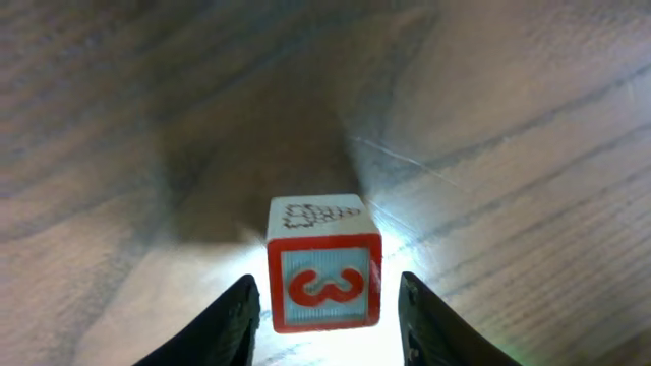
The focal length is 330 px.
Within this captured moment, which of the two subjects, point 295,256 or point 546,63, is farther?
point 546,63

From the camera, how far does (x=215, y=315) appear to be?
2.71 inches

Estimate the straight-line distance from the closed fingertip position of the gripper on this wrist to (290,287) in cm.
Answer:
1.4

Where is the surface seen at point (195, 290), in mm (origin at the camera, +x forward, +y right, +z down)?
(117, -45, 39)

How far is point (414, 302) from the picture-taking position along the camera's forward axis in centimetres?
7.9

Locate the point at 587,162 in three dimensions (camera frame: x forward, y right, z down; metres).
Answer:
(0.118, 0.096, -0.007)

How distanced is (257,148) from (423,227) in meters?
0.06

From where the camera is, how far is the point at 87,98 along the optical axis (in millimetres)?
96

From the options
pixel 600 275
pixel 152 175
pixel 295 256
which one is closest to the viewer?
pixel 295 256

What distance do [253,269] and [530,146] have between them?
10.6cm

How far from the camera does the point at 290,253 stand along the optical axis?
83mm

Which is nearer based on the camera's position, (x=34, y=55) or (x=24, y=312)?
(x=34, y=55)

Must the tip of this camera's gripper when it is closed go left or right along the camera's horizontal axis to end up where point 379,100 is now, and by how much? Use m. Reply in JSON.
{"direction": "right", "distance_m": 0.018}

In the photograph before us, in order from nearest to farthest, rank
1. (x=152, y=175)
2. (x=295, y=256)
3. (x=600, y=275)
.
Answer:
(x=295, y=256), (x=152, y=175), (x=600, y=275)

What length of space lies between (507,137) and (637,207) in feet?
0.21

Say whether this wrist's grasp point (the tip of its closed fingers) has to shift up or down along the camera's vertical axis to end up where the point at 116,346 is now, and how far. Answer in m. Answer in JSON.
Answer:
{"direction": "down", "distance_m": 0.026}

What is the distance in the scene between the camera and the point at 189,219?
0.360 feet

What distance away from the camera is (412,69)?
4.06 inches

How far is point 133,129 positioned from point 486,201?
0.395 feet

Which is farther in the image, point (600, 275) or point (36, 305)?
point (600, 275)

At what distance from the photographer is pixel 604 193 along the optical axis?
0.12m

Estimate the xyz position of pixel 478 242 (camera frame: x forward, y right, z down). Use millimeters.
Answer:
(123, 58, 23)

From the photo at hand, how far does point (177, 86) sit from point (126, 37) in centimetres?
1.9

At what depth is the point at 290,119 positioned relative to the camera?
104 millimetres

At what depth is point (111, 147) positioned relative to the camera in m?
0.10

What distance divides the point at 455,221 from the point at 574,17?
0.246 ft

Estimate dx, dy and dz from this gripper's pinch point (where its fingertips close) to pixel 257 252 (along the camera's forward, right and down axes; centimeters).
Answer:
(2.1, -2.2, -1.0)
